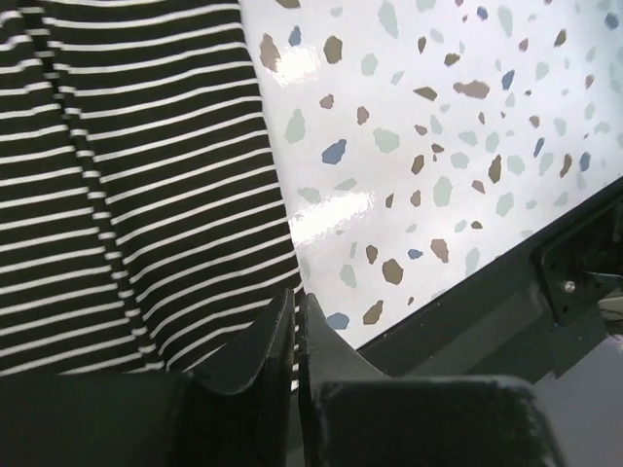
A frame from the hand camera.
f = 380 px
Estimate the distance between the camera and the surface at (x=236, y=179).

Roughly 21.1 centimetres

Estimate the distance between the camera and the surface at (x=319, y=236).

Roughly 23.6 centimetres

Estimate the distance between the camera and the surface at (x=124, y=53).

Roughly 18.7 centimetres

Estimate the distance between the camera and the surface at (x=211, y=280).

Roughly 21.4 centimetres

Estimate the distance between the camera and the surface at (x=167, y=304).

Roughly 20.6 centimetres

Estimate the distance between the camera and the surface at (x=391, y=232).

Roughly 25.3 centimetres

